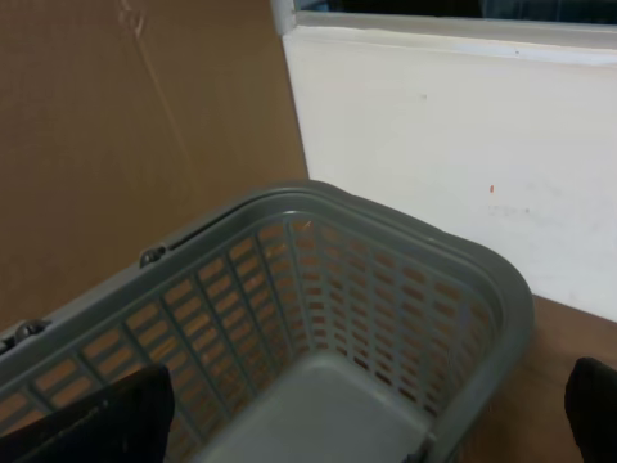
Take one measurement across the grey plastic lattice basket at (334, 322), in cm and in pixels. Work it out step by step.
Real size ≈ 34.9 cm
Edge pixels: (49, 321), (531, 323)
Size in the image = √((531 − 49)² + (323 − 321)²) = 482 px
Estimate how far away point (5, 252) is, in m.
0.41
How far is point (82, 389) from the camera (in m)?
0.34
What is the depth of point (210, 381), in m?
0.44
